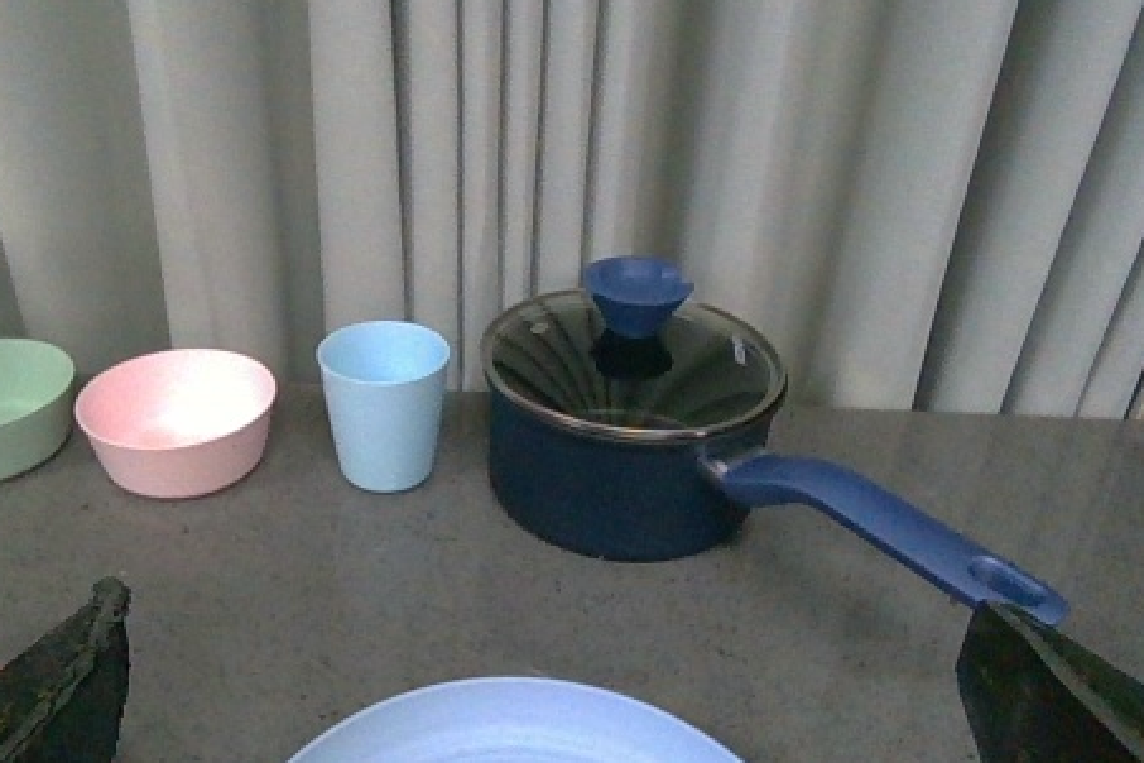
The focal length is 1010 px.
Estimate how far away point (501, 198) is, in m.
0.624
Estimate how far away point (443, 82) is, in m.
0.582
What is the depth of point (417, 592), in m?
0.519
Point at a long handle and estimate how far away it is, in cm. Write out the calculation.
Location: (758, 478)
Edges: (734, 460), (1067, 606)
Size in the image = √((1067 − 734)² + (606 − 460)²) = 364 px
True size ≈ 15.8 cm
Depth = focal length × true size / size in the image = 1010 × 15.8 / 364 = 43.8 cm
